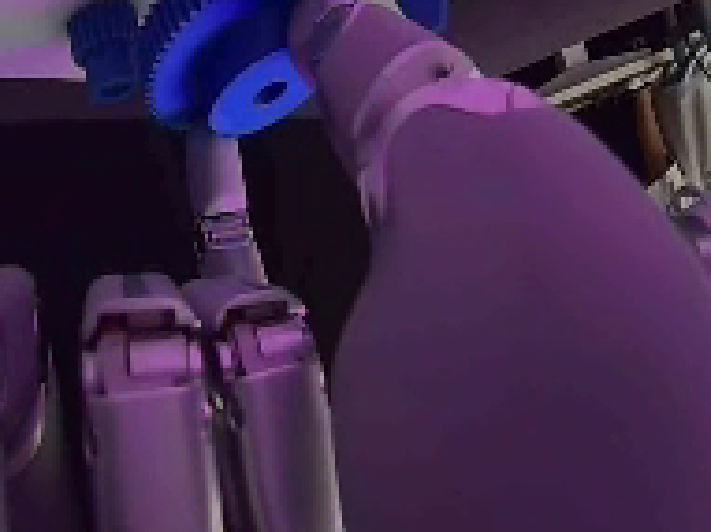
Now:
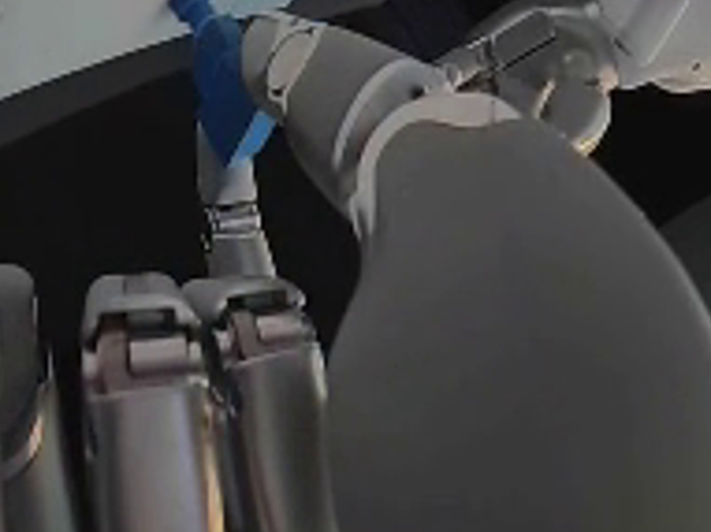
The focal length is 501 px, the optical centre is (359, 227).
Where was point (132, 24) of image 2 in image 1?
[5, 37]
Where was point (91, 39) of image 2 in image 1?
out of view
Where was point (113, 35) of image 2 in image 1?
out of view
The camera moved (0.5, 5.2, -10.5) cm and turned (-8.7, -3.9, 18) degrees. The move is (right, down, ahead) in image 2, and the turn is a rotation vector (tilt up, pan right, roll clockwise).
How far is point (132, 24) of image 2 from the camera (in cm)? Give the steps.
Match in image 1: (5, 37)
Lens distortion: too large to triangulate
Estimated depth ≈ 23.3 cm
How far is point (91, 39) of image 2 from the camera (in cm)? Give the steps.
Match in image 1: out of view, so can't triangulate
Estimated depth ≈ 21.3 cm
